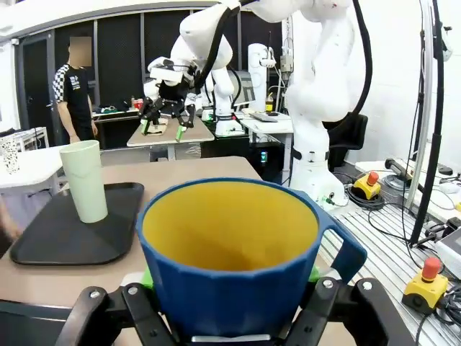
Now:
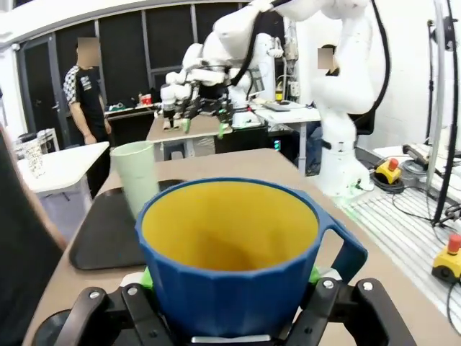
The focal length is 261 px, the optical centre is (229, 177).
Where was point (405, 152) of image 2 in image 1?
[388, 166]
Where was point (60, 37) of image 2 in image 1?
[58, 35]
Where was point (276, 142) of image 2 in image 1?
[263, 153]
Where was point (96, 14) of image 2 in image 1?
[96, 14]
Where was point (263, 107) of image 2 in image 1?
[251, 117]
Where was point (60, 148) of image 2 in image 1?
[50, 146]
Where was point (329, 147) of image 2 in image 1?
[299, 157]
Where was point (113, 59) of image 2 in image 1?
[109, 61]
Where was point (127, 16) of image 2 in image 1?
[126, 18]
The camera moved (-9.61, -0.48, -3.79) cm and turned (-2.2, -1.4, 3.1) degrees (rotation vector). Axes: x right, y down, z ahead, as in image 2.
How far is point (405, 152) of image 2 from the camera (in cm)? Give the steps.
Same point in image 1: (388, 166)
Lens distortion: too large to triangulate
Estimated depth ≈ 97.1 cm
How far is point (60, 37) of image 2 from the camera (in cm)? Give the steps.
Same point in image 1: (58, 35)
Lens distortion: too large to triangulate
Estimated depth ≈ 352.4 cm
